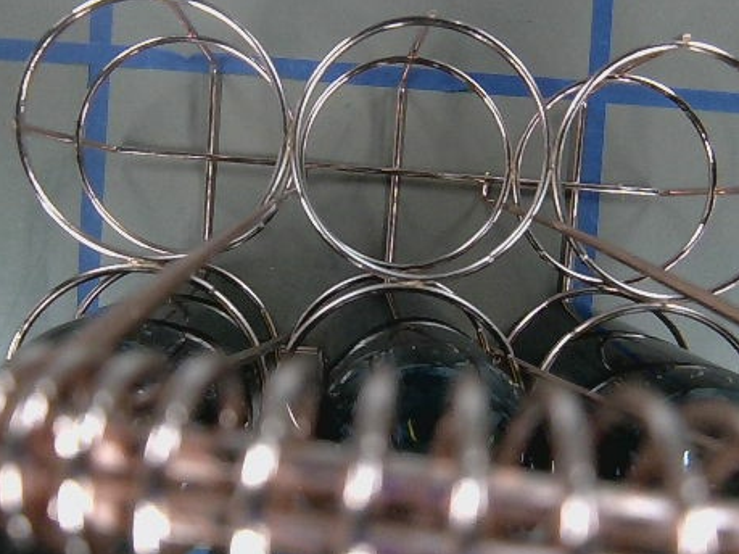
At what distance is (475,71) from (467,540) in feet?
0.924

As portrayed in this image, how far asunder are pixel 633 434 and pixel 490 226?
0.166m

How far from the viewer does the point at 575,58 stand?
356 mm

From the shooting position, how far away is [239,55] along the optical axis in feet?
1.136

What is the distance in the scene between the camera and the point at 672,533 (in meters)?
0.121

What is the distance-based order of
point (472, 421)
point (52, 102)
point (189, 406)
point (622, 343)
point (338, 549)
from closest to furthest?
point (338, 549), point (189, 406), point (472, 421), point (622, 343), point (52, 102)

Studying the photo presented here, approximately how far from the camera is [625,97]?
0.358 m

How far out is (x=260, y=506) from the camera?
12.1 centimetres

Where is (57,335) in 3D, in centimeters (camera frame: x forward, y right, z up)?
(20.4, -8.4, -1.6)

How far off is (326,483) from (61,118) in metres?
0.291

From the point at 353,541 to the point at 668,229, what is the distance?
298 mm

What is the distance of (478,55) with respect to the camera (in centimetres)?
35.5

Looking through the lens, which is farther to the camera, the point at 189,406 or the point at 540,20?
the point at 540,20

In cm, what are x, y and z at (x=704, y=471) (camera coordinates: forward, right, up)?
(17.0, 7.8, -4.5)

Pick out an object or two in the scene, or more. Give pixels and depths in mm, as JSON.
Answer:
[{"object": "bottles", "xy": [400, 377], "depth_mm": 200}]

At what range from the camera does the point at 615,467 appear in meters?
0.198

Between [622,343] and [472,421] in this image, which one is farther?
[622,343]

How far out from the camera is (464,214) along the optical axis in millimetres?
360
